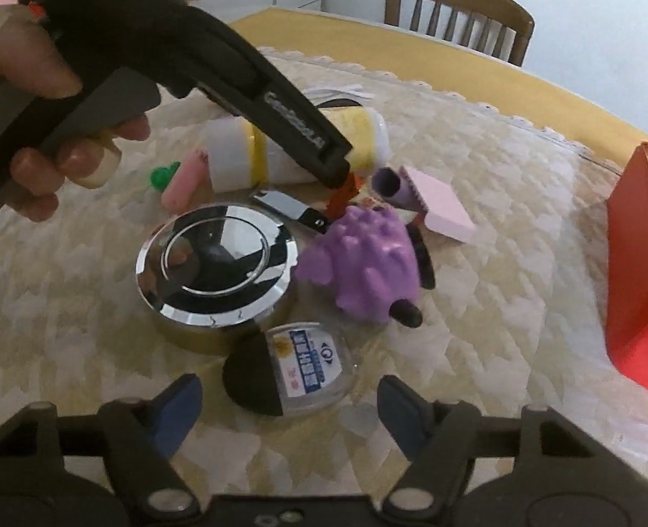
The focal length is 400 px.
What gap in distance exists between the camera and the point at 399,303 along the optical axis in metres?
0.168

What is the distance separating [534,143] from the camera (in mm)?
327

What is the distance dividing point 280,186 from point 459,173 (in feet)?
0.428

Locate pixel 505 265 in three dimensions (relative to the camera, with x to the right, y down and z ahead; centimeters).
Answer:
(10.8, 0.0, 22.6)

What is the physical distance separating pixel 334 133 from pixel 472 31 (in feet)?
3.569

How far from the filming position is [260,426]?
0.157 m

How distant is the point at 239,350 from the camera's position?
163mm

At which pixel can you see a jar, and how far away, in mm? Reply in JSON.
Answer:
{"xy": [301, 367], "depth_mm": 157}

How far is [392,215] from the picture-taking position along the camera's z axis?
0.181 metres

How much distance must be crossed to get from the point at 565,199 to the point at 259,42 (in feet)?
1.226

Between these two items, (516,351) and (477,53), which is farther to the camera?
(477,53)

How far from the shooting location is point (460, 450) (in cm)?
7.2

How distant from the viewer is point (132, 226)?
0.742 ft

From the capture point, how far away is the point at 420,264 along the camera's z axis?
17.5 centimetres

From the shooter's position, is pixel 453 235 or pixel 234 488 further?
pixel 453 235

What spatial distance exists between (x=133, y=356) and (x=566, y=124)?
44.7 cm

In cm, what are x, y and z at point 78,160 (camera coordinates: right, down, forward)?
(-9.8, -4.3, 14.0)

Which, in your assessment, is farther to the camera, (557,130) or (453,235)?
(557,130)
